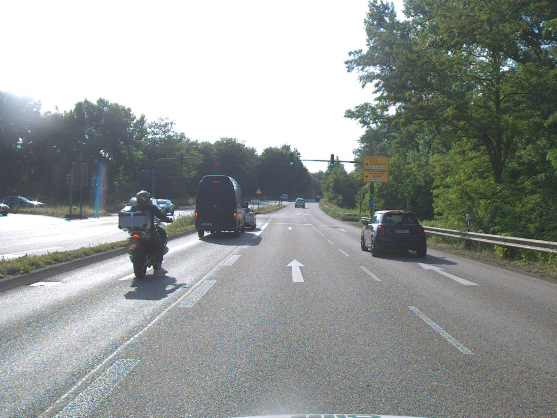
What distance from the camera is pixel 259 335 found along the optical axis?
6844 millimetres

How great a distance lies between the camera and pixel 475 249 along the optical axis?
20.6m

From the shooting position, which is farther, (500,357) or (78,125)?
(78,125)

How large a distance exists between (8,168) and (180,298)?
72.7 metres

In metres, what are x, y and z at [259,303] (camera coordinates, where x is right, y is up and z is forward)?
(-0.30, -1.45, 9.12)

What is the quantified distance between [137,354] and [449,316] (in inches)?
176

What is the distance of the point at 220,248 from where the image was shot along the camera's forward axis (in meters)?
20.5

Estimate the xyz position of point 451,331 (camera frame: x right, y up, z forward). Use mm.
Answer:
(2215, -1495, 7101)

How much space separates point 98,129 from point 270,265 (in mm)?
70025

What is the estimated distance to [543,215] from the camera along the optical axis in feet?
78.8

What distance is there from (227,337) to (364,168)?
45.9 m

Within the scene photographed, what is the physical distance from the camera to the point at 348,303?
9148mm

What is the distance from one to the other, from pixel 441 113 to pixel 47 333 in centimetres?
2139

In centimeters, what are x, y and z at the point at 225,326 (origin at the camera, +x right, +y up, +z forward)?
(-69, -146, 735)

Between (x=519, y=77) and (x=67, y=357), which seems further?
(x=519, y=77)

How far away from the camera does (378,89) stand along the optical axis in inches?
1221

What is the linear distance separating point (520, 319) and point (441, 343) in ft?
6.90

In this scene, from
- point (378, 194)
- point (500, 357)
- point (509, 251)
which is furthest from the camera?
point (378, 194)

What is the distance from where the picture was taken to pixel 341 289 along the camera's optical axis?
34.6 feet

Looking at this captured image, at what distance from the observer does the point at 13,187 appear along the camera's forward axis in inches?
2914

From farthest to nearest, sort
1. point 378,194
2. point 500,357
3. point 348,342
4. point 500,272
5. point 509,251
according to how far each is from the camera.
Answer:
point 378,194, point 509,251, point 500,272, point 348,342, point 500,357

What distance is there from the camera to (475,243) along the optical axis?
800 inches

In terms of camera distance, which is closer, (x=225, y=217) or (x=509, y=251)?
(x=509, y=251)
